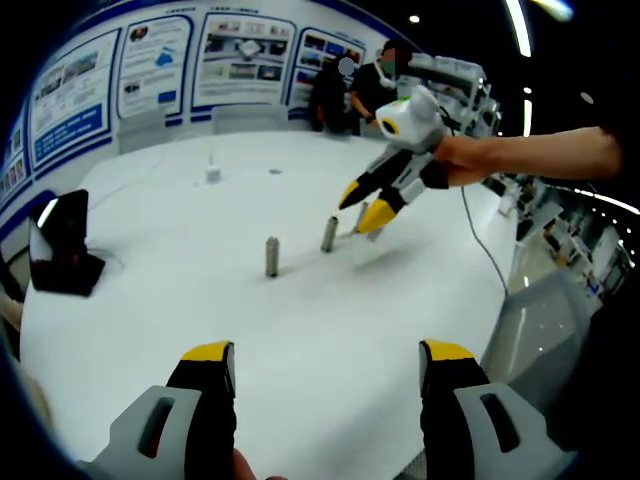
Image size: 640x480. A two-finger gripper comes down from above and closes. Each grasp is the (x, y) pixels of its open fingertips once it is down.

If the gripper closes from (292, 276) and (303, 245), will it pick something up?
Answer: No

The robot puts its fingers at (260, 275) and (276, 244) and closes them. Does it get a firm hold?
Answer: Yes

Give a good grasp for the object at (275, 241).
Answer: [[257, 274], [283, 246]]

